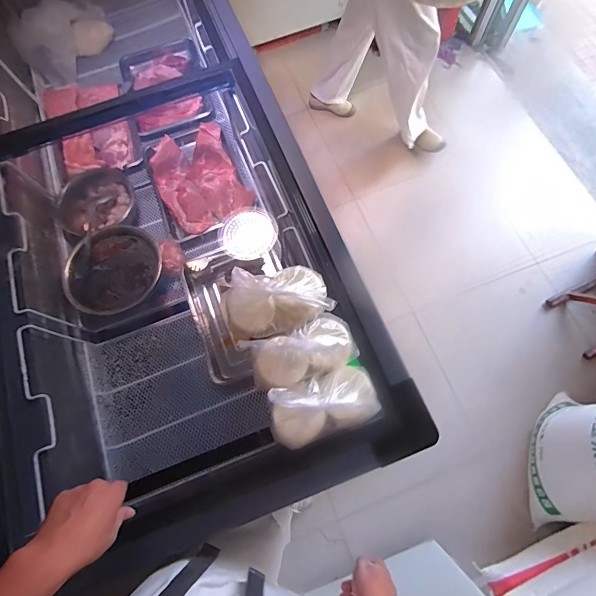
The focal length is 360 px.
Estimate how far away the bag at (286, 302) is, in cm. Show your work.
Endpoints: (222, 303), (335, 301)
Real size ≈ 20.2 cm
Apparent size = √((335 - 222)² + (303 - 301)²) = 113 px
Distance = focal length · real size / apparent size = 360 · 20.2 / 113 = 64.4 cm
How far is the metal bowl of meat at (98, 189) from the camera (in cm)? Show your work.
Endpoints: (57, 205), (135, 205)
Real size ≈ 24.3 cm
Apparent size = 135 - 57 = 78 px
Distance = focal length · real size / apparent size = 360 · 24.3 / 78 = 112.2 cm
